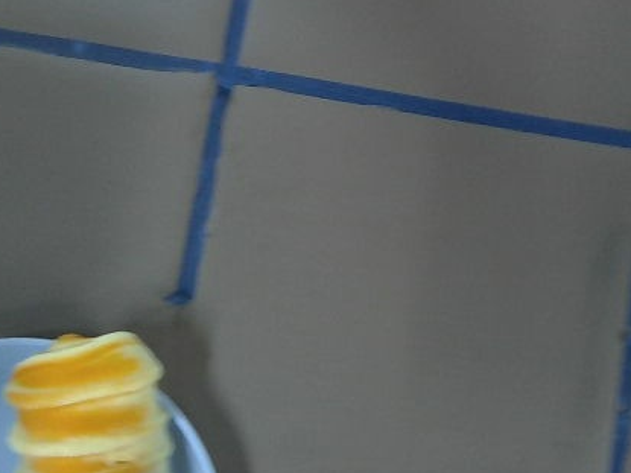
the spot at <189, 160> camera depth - 37.7 centimetres
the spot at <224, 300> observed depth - 37.1 centimetres
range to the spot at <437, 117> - 39.0 centimetres
